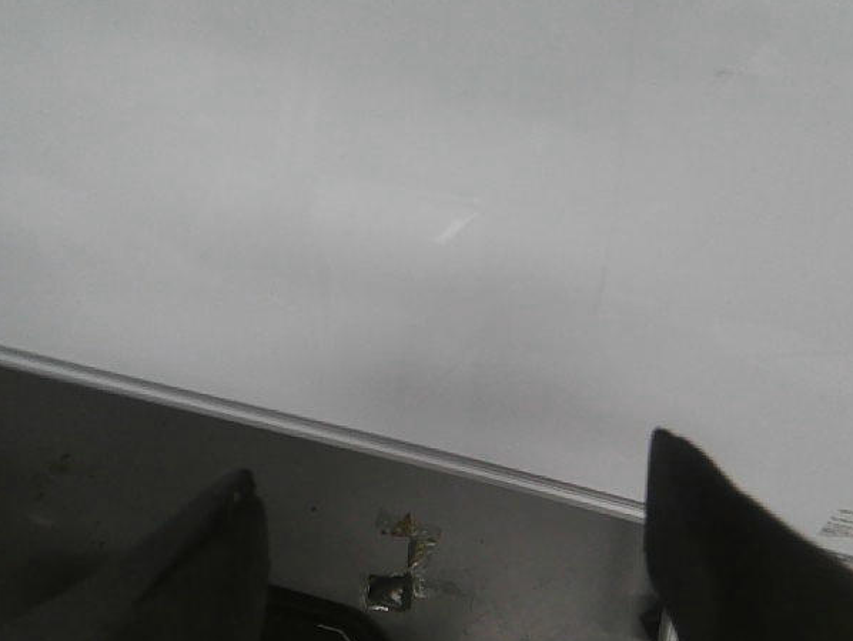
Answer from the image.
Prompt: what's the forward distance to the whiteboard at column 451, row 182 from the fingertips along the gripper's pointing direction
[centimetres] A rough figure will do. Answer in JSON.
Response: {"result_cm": 19}

